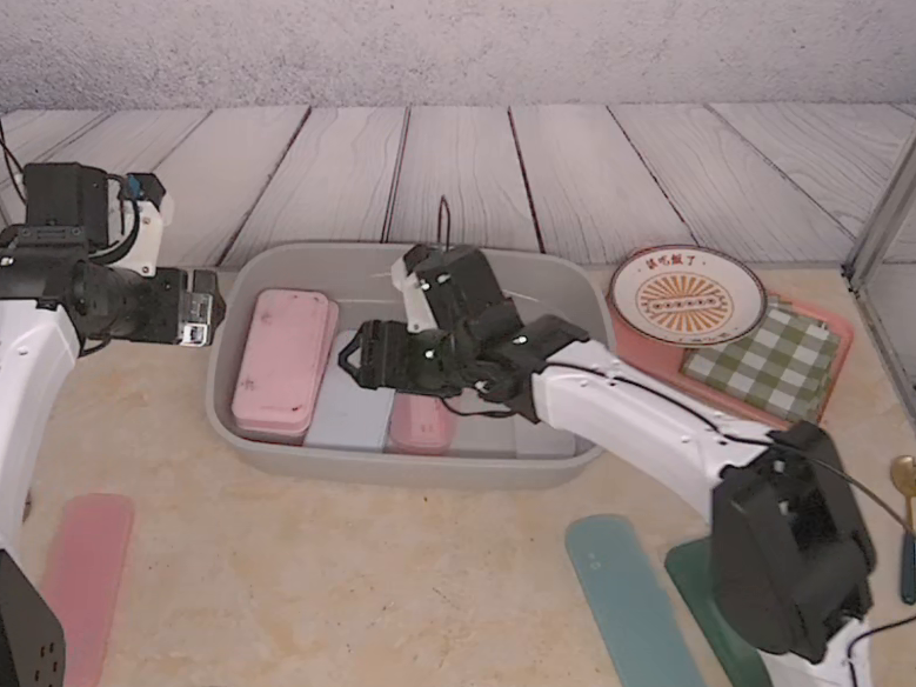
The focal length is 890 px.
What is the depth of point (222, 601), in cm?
92.6
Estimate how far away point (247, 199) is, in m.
1.178
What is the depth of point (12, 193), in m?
1.173
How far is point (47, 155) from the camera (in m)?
1.130
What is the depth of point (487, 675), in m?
0.875
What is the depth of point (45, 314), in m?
0.568
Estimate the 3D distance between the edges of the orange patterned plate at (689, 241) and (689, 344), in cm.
16.9
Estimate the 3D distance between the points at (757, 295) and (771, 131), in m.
0.209
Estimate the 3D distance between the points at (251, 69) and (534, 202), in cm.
40.7
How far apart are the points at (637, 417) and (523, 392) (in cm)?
10.3
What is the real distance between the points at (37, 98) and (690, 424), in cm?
85.3
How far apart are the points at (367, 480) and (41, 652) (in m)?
0.550
